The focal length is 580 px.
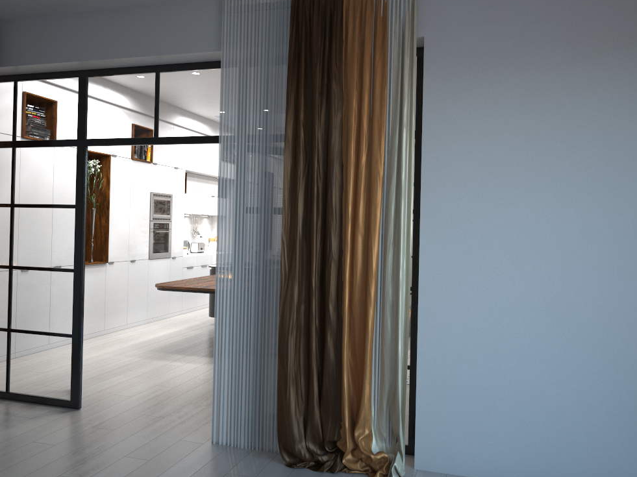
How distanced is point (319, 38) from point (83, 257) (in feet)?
8.30

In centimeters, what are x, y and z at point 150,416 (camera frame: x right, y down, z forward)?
(-129, 137, 449)

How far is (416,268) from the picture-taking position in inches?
150

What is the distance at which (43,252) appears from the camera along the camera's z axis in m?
4.71

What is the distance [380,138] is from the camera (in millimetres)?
3557

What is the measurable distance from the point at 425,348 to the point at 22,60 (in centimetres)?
374

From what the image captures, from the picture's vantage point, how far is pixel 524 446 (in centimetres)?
342

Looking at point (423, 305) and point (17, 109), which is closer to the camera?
point (423, 305)

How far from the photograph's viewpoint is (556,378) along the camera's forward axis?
337 cm

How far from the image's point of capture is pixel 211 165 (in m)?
10.4

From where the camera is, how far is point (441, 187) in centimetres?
355

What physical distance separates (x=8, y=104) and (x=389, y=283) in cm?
356

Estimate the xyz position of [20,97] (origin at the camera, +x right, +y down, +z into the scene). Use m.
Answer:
(-2.47, -1.18, 4.77)

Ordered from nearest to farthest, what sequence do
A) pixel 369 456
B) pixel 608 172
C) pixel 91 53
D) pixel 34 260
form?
pixel 608 172
pixel 369 456
pixel 91 53
pixel 34 260

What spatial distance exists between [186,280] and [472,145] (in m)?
4.68

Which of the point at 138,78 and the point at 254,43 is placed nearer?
the point at 254,43

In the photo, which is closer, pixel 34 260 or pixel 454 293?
pixel 454 293

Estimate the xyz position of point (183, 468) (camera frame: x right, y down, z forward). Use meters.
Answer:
(-0.82, 1.40, 3.55)

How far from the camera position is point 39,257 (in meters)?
4.72

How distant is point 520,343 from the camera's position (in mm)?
3423

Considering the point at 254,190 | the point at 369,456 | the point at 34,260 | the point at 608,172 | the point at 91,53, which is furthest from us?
the point at 34,260

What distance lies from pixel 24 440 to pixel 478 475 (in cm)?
299

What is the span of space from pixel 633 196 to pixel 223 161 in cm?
255
